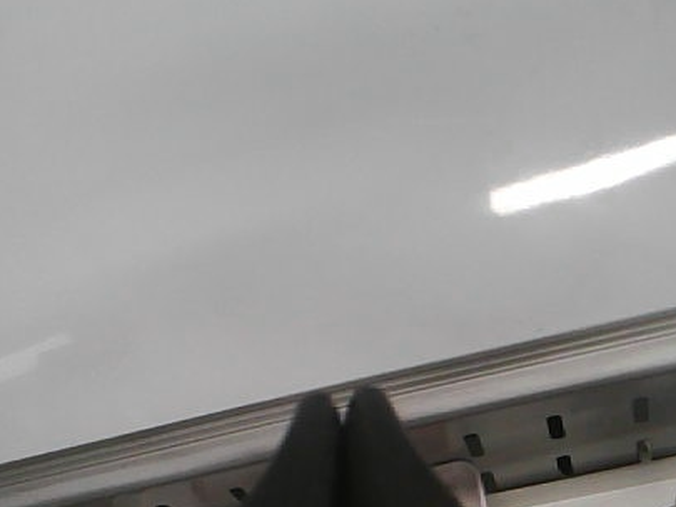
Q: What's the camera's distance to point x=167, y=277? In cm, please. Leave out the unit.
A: 29.5
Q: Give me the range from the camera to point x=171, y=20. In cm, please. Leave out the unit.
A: 28.3
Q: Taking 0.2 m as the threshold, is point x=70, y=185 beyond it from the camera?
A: yes
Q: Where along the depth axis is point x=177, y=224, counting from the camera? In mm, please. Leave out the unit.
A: 292
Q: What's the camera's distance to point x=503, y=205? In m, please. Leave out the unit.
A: 0.270
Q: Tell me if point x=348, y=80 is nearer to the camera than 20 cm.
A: no
